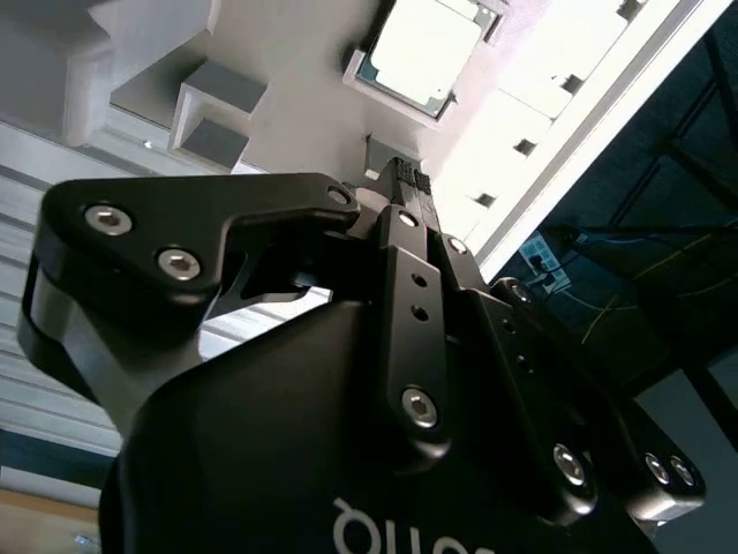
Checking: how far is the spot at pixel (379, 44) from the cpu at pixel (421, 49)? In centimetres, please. 2
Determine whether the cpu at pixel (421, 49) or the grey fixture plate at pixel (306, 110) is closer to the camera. cpu
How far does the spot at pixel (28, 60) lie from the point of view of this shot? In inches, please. 4
